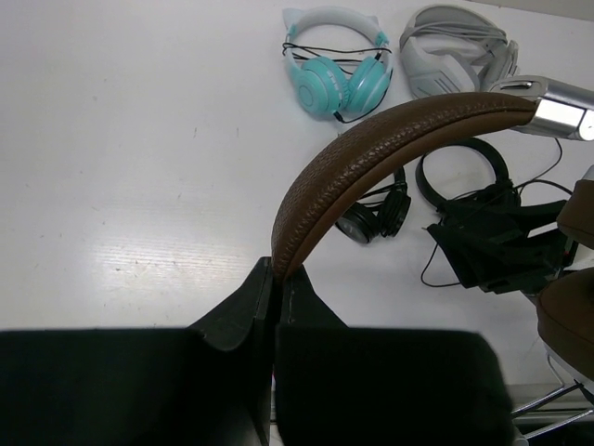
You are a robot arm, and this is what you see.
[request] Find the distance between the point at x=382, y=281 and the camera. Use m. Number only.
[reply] 0.56
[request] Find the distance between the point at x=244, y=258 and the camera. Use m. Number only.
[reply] 0.53
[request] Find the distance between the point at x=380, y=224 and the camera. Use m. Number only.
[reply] 0.52
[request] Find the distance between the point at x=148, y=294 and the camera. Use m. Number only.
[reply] 0.50
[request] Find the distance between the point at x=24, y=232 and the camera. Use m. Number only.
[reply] 0.49
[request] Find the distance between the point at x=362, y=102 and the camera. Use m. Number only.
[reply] 0.55
